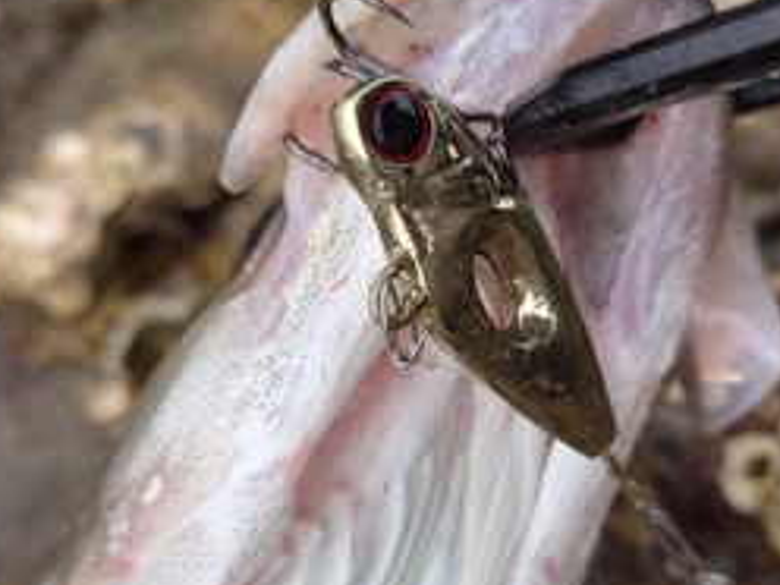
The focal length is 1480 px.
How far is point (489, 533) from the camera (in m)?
0.181
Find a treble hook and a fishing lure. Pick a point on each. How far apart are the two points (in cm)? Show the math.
Treble hook: pixel (347, 61), depth ≈ 14.4 cm
Fishing lure: pixel (463, 243), depth ≈ 13.7 cm
Difference across the image ≈ 2.2 cm
Depth difference = 14.4 - 13.7 = 0.7 cm
Straight-line distance = √(difference across the image² + depth difference²) = √(2.2² + 0.7²) = 2.3 cm
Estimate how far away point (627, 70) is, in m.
0.138
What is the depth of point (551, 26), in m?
0.151
